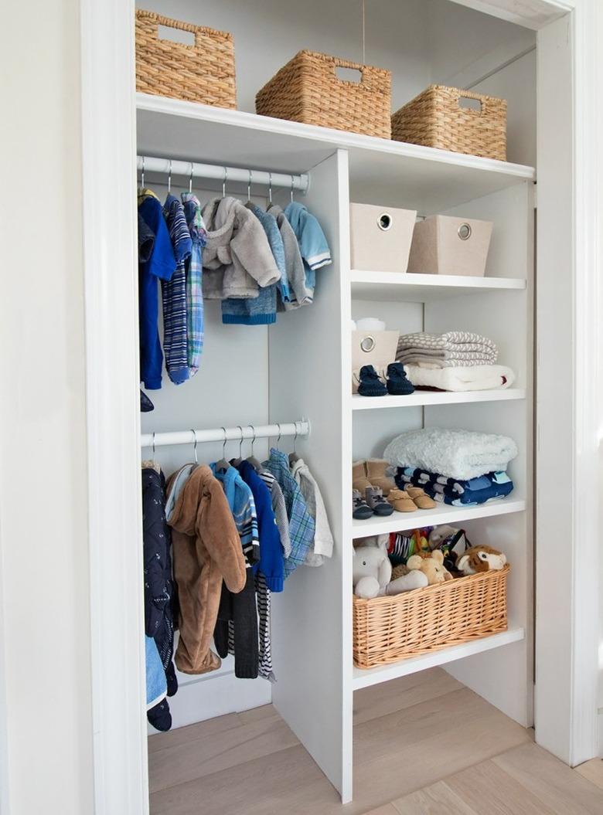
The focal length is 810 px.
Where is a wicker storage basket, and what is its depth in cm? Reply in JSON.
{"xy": [430, 619], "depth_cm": 228.4}
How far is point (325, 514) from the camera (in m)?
2.165
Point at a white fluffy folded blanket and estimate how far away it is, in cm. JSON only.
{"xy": [452, 451], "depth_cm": 235.9}
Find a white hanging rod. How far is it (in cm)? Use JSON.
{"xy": [221, 174], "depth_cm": 210.9}
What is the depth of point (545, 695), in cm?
230.5
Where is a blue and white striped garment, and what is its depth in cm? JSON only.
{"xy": [176, 294], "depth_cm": 197.5}
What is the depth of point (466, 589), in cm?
234.5
